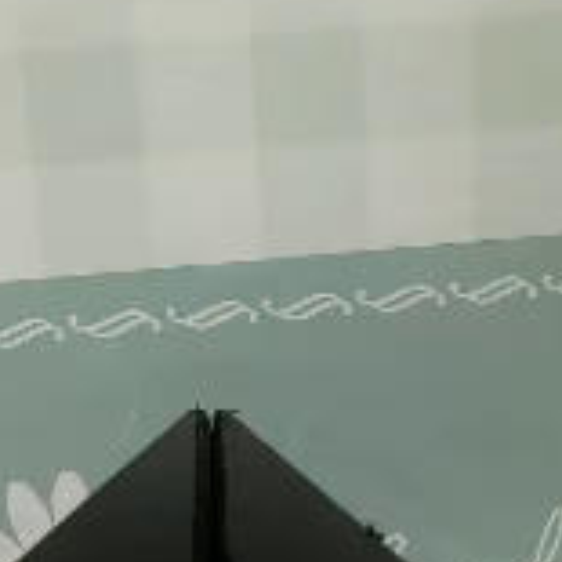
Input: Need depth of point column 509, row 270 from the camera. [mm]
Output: 331 mm.
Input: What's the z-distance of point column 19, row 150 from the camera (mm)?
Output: 300 mm.
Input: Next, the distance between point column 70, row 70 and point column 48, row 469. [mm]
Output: 143 mm.
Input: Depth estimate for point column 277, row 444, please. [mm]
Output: 325 mm.
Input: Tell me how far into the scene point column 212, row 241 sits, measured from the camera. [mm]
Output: 313 mm.
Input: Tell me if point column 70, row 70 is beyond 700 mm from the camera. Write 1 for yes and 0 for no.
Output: 0
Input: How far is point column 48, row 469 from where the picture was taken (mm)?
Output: 312 mm.
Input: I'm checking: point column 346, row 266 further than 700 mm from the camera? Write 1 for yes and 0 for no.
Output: 0
